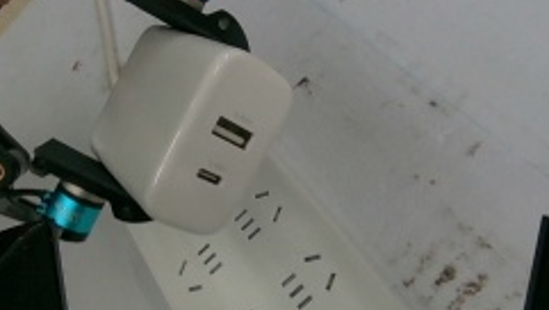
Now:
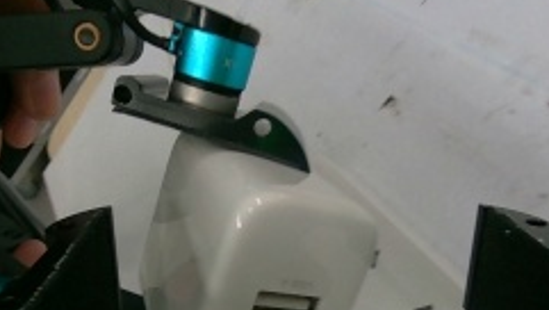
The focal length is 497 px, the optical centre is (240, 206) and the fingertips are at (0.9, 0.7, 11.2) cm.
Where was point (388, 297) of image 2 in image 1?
[284, 248]
